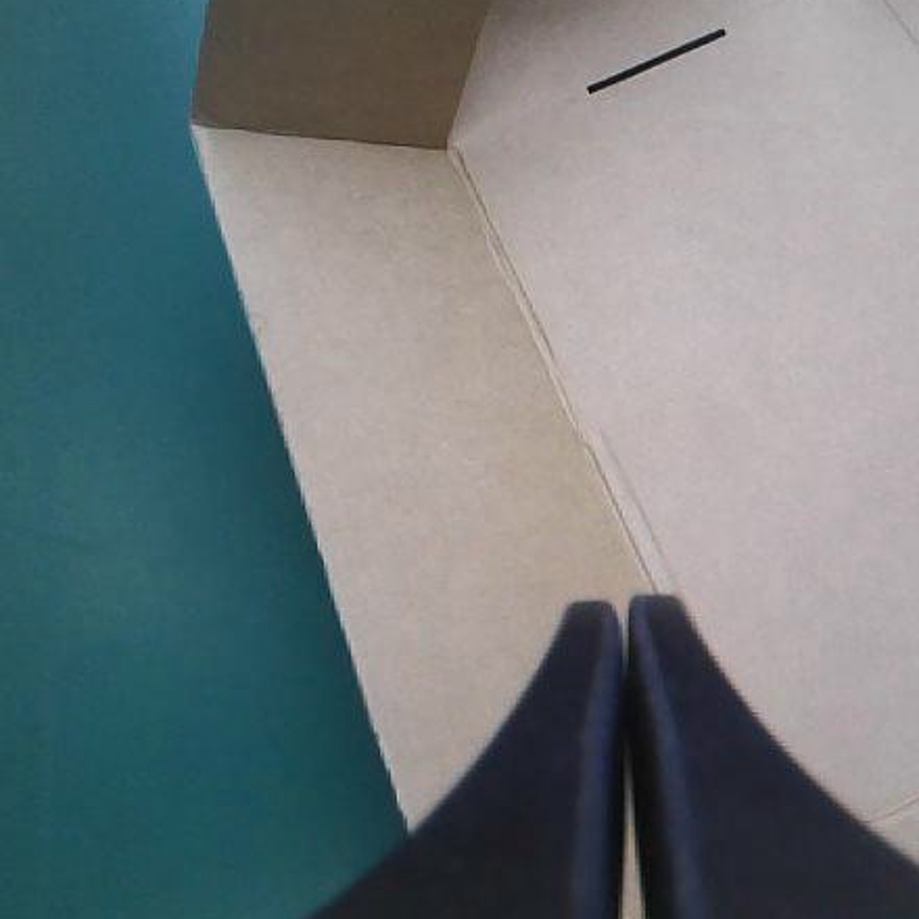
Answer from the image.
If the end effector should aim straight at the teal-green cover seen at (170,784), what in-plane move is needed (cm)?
left 13.5 cm, then down 15.1 cm
